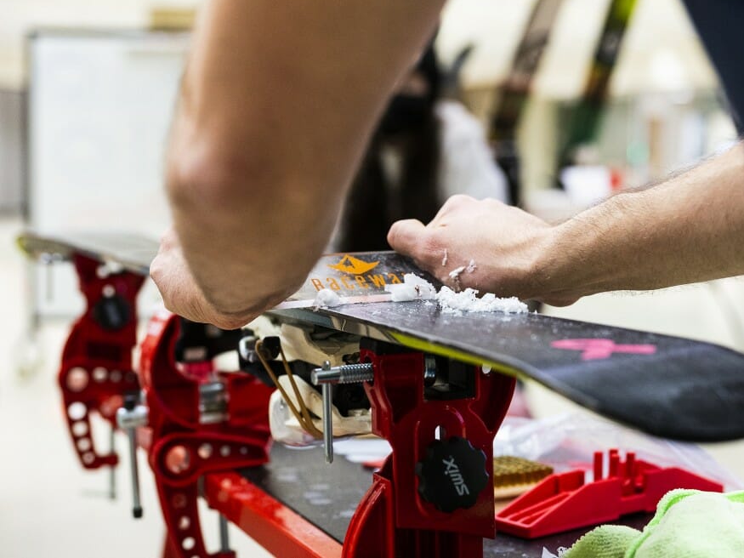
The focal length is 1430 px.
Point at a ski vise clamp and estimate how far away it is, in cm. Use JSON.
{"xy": [99, 355], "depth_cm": 151.4}
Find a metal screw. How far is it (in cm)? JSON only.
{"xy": [130, 425], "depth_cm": 122.6}
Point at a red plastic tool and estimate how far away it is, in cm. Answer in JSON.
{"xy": [594, 496], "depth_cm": 107.3}
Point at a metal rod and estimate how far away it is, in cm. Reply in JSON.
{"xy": [327, 416], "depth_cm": 92.7}
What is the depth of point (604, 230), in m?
1.028
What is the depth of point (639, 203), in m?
1.019
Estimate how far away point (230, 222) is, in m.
0.792
